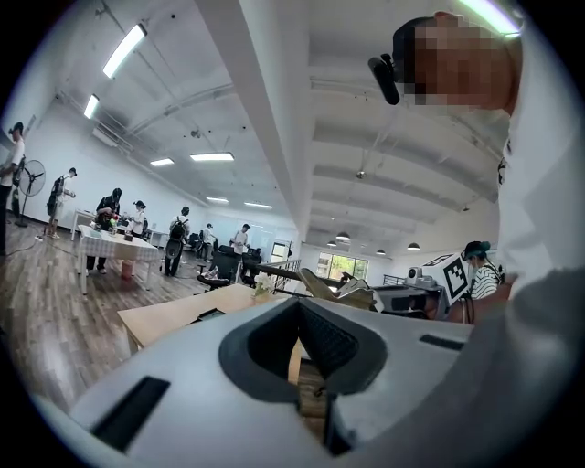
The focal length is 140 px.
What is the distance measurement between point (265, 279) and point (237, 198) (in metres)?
5.886

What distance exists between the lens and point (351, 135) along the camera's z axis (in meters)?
2.364

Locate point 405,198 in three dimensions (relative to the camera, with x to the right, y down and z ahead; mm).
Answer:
(3738, -1113, 3849)

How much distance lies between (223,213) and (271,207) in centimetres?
218.4

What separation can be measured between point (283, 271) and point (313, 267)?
425.2cm

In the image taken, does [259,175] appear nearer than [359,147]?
No

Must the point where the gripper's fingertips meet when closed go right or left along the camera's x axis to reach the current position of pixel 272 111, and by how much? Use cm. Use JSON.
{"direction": "left", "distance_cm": 16.3}

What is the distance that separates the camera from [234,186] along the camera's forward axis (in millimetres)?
5509

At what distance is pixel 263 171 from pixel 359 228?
466.3 cm

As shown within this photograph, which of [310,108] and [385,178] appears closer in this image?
[310,108]

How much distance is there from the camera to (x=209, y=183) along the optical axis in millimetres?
5409

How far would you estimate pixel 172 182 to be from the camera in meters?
4.242

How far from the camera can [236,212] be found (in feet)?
18.886

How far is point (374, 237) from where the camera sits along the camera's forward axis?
5777 millimetres

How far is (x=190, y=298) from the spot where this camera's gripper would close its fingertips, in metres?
1.041

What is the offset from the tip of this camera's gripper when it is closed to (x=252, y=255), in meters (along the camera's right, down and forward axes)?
(-0.932, 0.475, 2.874)

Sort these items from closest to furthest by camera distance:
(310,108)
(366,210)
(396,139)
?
(310,108) < (396,139) < (366,210)

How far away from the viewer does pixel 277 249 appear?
5.458m

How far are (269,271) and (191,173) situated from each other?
19.204 feet

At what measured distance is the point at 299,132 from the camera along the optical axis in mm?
1587

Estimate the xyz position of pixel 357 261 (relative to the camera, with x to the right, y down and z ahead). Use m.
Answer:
(2.722, 1.288, 5.531)

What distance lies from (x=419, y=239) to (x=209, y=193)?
34.637 ft

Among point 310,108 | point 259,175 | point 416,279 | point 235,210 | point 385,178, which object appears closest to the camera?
point 416,279

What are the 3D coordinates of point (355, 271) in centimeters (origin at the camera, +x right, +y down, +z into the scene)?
(256.9, 165.7, 543.4)

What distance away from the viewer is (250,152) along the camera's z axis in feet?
11.041

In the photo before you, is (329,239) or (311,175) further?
(329,239)

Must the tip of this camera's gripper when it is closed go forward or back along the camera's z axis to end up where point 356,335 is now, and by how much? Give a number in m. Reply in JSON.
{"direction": "back", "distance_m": 0.058}
